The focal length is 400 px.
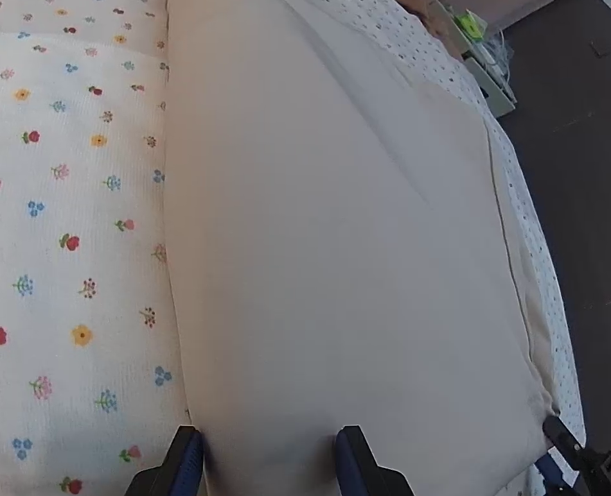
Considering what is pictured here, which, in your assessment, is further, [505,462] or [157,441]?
[505,462]

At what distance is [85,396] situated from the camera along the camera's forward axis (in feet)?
0.352

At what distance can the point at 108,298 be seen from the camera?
0.127 metres

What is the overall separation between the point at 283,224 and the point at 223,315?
0.044 m

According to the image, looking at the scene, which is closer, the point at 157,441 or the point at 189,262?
the point at 157,441

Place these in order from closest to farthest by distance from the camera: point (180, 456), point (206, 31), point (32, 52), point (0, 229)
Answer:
point (180, 456), point (0, 229), point (32, 52), point (206, 31)

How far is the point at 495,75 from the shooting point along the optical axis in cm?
141.4

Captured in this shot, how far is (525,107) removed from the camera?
1.529 m

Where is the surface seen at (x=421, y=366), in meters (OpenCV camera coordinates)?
(0.055, 0.053, 0.173)

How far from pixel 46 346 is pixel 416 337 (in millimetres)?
155

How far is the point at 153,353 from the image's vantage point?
0.129m

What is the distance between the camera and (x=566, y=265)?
1314mm

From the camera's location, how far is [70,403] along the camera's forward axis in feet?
0.338

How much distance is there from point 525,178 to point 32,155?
1.754m

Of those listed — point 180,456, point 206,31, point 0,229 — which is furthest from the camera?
point 206,31

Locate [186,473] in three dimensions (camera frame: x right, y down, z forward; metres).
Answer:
(-0.029, 0.056, 0.084)

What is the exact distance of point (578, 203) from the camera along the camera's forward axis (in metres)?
1.309

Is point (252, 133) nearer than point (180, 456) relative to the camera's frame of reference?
No

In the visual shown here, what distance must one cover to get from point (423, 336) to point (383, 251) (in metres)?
0.045

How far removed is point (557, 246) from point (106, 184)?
1.622m

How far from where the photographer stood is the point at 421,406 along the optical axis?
16.3 centimetres

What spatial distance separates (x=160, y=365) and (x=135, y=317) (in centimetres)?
1.9

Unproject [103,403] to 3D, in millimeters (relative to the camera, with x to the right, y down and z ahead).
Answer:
(-66, 49, 110)
